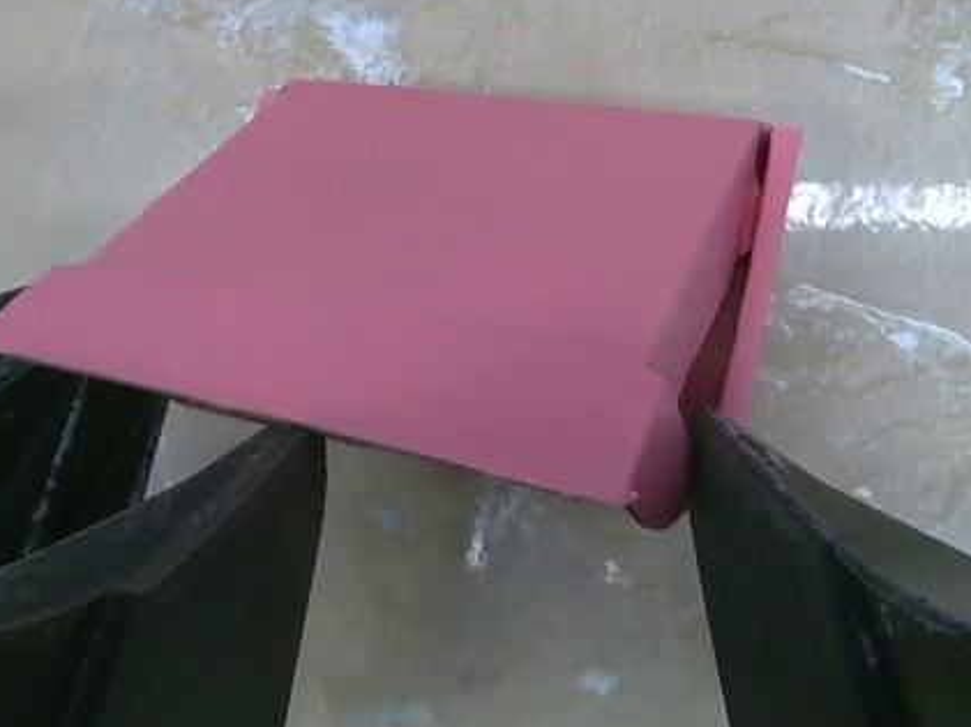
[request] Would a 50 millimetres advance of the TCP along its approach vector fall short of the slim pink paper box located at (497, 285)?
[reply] No.
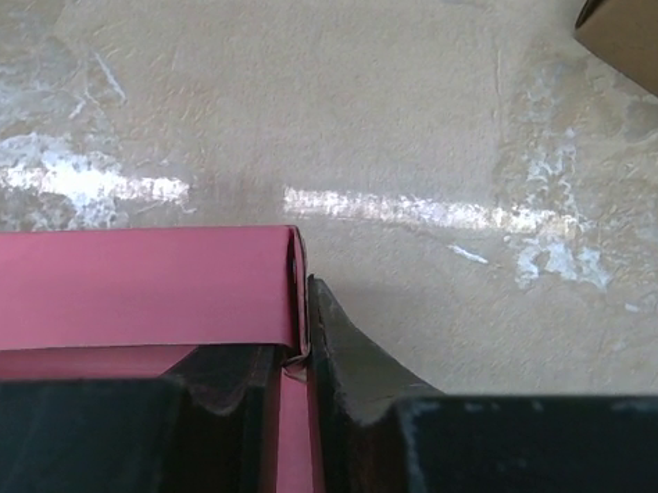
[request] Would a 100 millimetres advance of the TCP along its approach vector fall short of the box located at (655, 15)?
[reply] No.
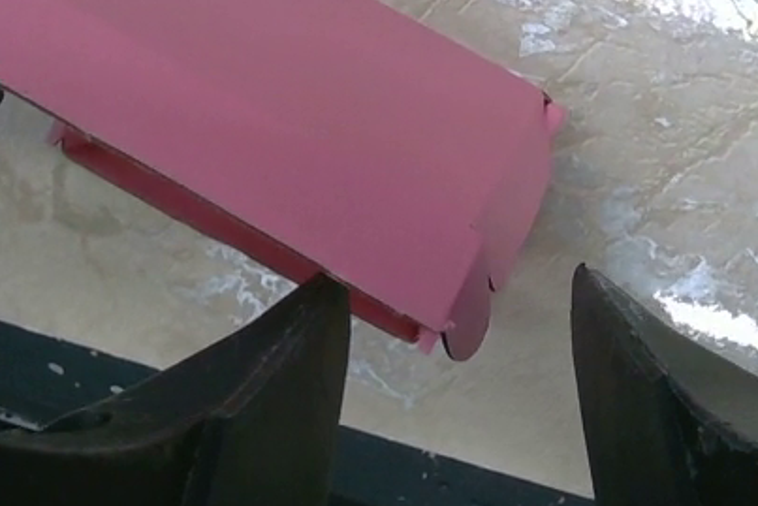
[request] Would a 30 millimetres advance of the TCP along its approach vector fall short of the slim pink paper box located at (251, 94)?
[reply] No.
